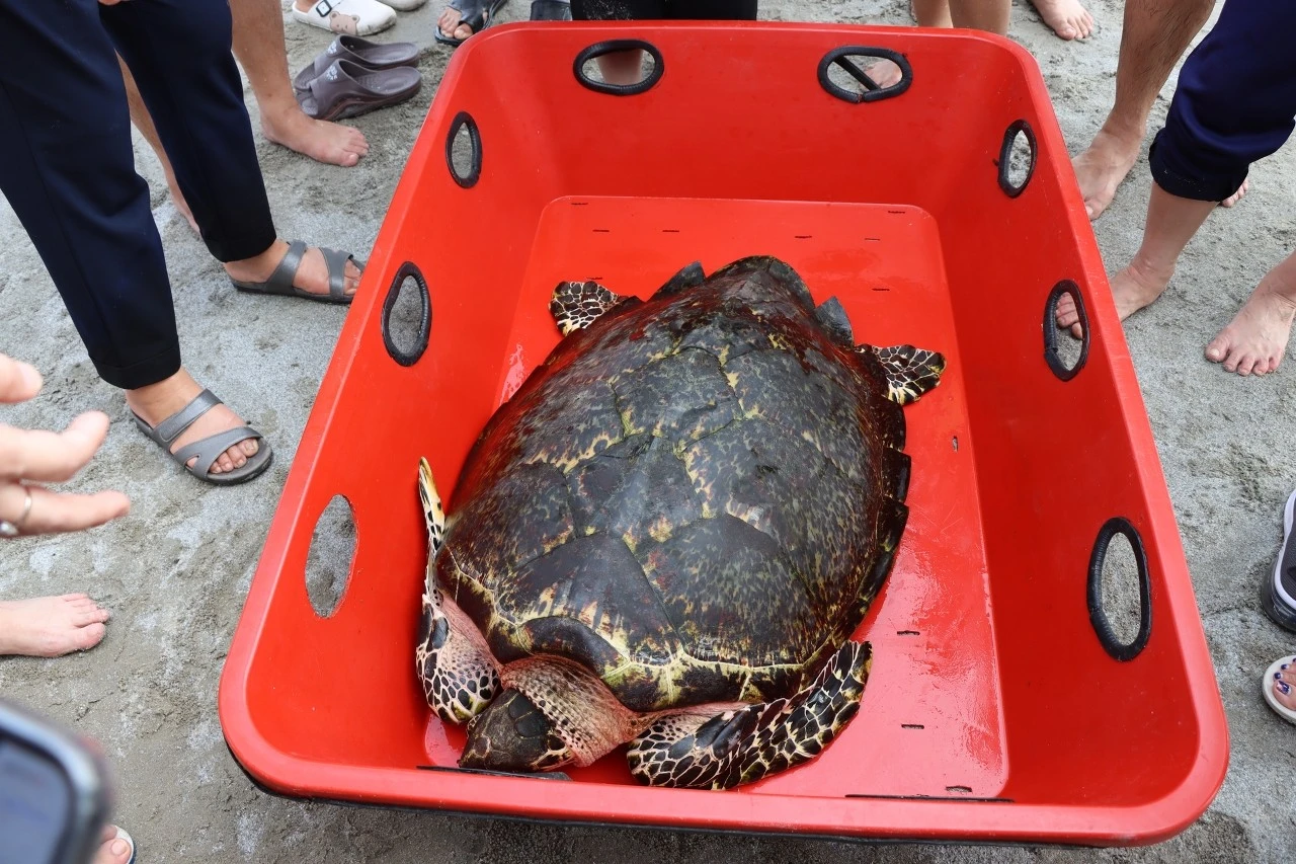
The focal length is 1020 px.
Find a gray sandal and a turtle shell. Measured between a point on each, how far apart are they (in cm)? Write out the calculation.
Gray sandal: pixel (207, 444), depth ≈ 152.9 cm
Turtle shell: pixel (684, 495), depth ≈ 117.7 cm
Gap across the image ≈ 70.4 cm
Depth gap = 152.9 − 117.7 = 35.2 cm
Distance = √(gap across the image² + depth gap²) = √(70.4² + 35.2²) = 78.7 cm
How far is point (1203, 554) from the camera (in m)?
1.455
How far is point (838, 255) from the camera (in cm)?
181.7
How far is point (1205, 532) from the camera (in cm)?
147.7
